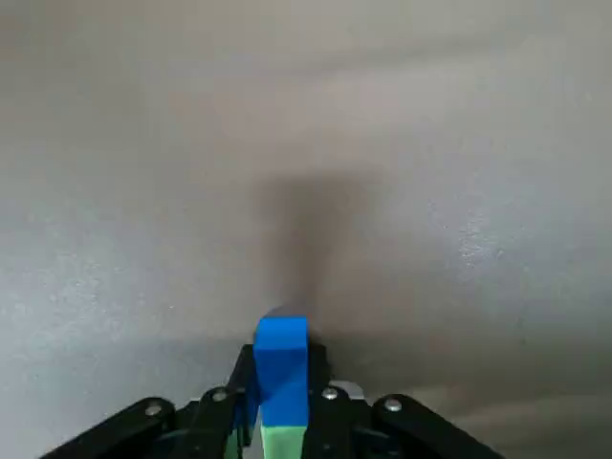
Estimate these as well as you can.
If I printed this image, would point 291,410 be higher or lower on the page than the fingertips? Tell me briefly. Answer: In the image, point 291,410 appears lower than the fingertips.
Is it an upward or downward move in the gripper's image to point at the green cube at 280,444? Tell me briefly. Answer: In the picture, down.
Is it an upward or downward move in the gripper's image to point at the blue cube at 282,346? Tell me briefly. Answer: In the picture, up.
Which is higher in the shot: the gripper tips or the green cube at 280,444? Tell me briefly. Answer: The gripper tips are higher in the shot.
